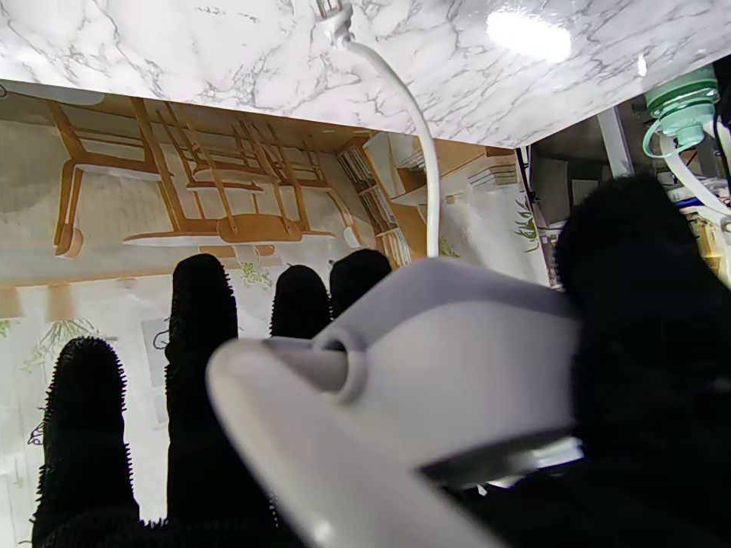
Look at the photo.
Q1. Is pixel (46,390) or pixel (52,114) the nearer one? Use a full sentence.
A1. In this photo, of pixel (46,390) and pixel (52,114), the one closer to the camera is pixel (46,390).

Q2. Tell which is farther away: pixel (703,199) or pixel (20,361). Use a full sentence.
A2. Of pixel (703,199) and pixel (20,361), the more remote from the camera is pixel (703,199).

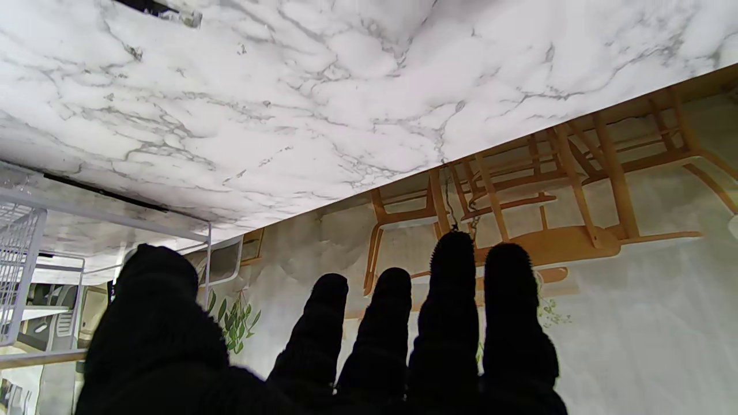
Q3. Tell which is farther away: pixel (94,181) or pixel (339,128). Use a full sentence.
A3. Of pixel (94,181) and pixel (339,128), the more remote from the camera is pixel (94,181).

